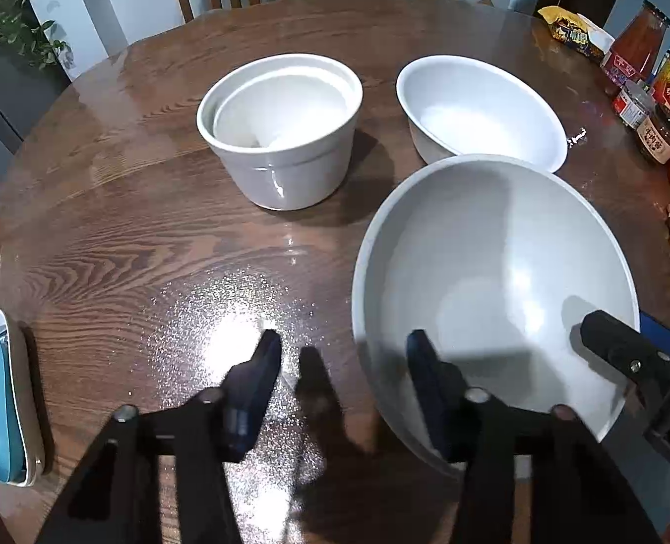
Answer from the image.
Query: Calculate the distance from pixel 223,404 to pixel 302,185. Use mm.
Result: 109
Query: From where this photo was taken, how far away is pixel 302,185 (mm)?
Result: 148
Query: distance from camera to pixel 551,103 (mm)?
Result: 222
